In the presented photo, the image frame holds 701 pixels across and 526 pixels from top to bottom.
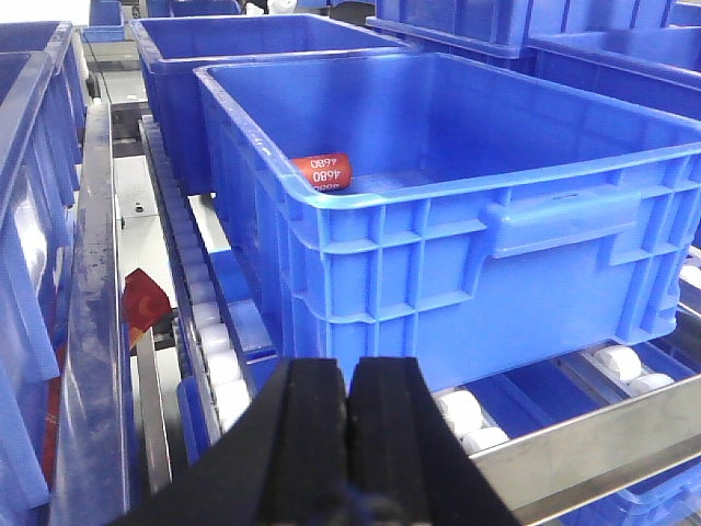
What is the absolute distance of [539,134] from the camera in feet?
1.74

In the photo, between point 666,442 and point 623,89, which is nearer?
point 666,442

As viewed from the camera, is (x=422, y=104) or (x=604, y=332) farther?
(x=422, y=104)

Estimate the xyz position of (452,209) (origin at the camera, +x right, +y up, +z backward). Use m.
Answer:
(0.065, 0.016, -0.304)

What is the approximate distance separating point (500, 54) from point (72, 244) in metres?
0.61

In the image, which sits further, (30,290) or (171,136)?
(171,136)

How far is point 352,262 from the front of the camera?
0.987ft

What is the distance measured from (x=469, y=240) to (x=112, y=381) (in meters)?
0.25

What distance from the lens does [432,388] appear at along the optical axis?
37.8cm

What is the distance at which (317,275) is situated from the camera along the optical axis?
1.020 feet

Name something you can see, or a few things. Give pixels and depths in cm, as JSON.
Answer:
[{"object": "blue bin", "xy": [460, 230], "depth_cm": 30.8}, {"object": "red cylindrical capacitor", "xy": [321, 172], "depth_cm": 66.5}]

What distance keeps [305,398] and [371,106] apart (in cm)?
63.3

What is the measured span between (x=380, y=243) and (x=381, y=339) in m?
0.07

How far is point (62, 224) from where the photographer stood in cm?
50.4

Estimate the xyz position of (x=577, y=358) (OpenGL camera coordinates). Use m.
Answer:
(0.198, -0.100, -0.446)

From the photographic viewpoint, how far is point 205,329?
1.445ft

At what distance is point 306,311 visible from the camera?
341 millimetres

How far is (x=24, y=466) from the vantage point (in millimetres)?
257
